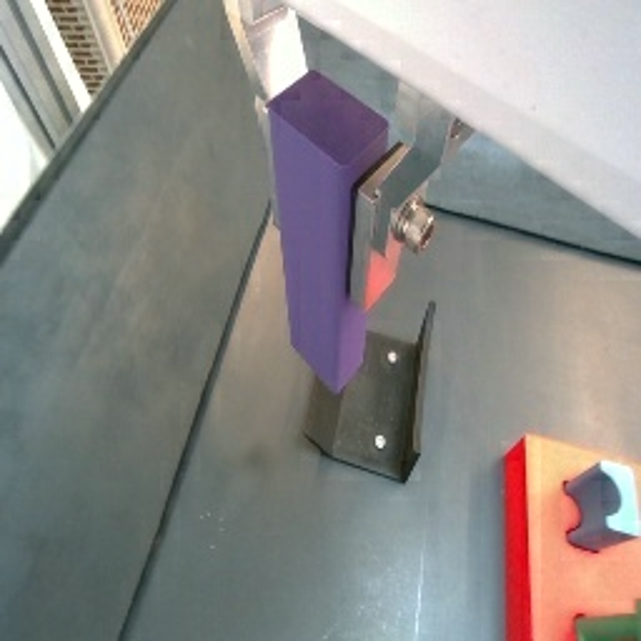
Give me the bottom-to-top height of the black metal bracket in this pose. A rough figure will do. around 6 cm
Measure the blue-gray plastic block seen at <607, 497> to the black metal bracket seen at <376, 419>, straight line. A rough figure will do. around 20 cm
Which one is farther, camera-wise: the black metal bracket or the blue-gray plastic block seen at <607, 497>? the black metal bracket
